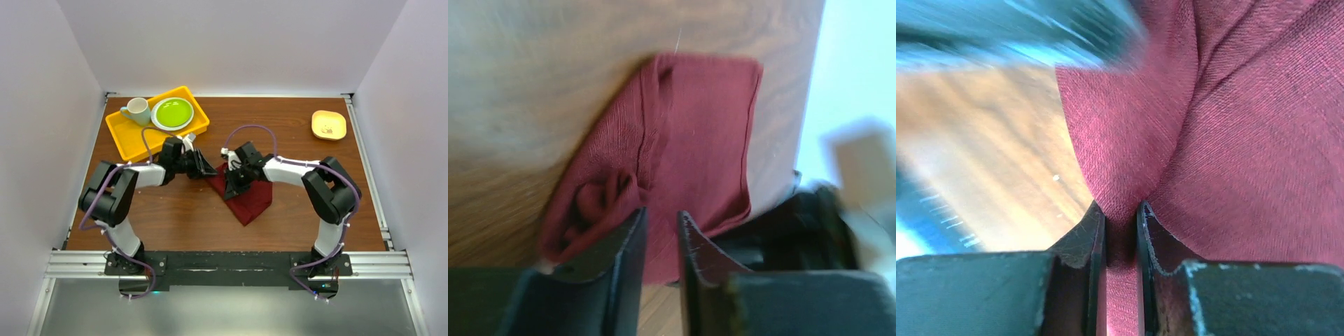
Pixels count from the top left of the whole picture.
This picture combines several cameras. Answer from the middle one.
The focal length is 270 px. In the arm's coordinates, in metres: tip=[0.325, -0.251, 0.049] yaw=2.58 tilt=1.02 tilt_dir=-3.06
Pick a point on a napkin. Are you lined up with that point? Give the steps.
Napkin: pixel (706, 139)
Where the gripper would land if lowered straight down: (630, 204)
Gap right in the picture ≈ 0.114 m
Gap up in the picture ≈ 0.020 m
Picture right, in the arm's axes = (cos(yaw), sin(yaw)) = (cos(2.58), sin(2.58)) = (-0.846, 0.533)
Picture up, in the arm's axes = (-sin(yaw), cos(yaw)) = (-0.533, -0.846)
Move = gap right × picture right + gap up × picture up = 0.114 × (-0.846, 0.533) + 0.020 × (-0.533, -0.846) = (-0.107, 0.044) m
New position = tip + move = (0.325, -0.251) + (-0.107, 0.044) = (0.218, -0.207) m
Distance to move = √((-0.107)² + 0.044²) = 0.116 m
Lined up (within 0.02 m)? 0.116 ≥ 0.02, so no
